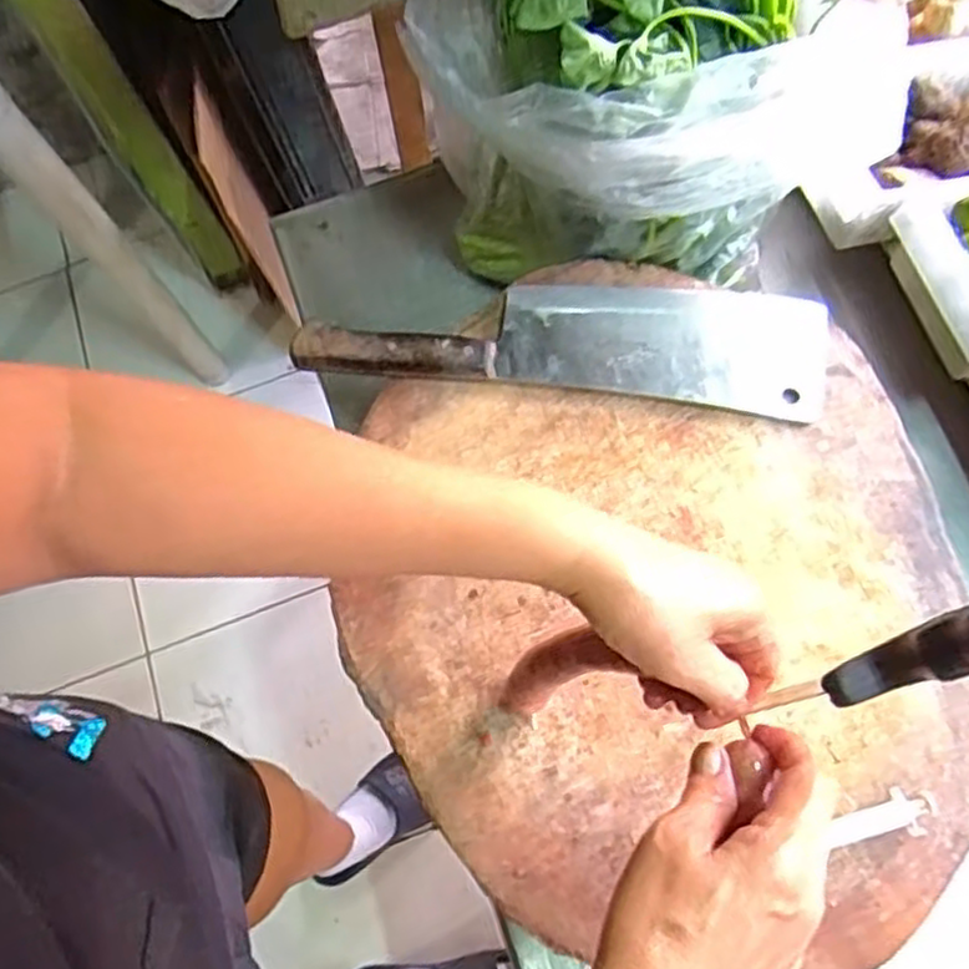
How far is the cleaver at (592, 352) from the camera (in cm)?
60.0
